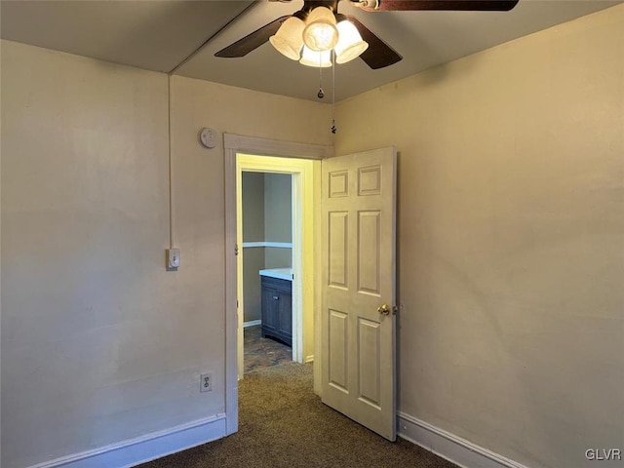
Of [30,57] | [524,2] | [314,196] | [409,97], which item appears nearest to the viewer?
[524,2]

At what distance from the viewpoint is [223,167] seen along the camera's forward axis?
2814 mm

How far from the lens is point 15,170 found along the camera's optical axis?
2129mm

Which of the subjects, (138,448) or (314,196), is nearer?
(138,448)

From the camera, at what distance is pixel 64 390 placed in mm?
2273

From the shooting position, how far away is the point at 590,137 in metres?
1.88

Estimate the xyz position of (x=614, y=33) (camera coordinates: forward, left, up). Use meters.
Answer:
(1.79, -1.35, 0.89)

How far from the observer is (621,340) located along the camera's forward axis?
1797mm

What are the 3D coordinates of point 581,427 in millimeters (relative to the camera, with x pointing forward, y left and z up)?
(1917, -1285, -922)

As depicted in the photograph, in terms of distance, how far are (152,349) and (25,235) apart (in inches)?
38.7

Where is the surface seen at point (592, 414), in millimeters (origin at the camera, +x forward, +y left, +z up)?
(1885, -1313, -847)

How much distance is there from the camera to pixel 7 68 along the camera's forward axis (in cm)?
210

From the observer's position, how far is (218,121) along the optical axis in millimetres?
2812

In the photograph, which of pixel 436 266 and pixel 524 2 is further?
pixel 436 266

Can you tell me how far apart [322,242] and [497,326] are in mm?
1473

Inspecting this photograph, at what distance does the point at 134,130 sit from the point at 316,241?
1.63 metres

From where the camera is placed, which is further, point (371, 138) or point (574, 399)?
point (371, 138)

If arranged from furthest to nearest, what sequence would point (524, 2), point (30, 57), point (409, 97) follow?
point (409, 97) > point (30, 57) > point (524, 2)

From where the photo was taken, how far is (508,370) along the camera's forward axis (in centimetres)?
220

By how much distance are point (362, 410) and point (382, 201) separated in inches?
60.2

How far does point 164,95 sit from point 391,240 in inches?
69.1

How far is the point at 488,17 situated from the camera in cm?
189

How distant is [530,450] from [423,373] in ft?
2.34
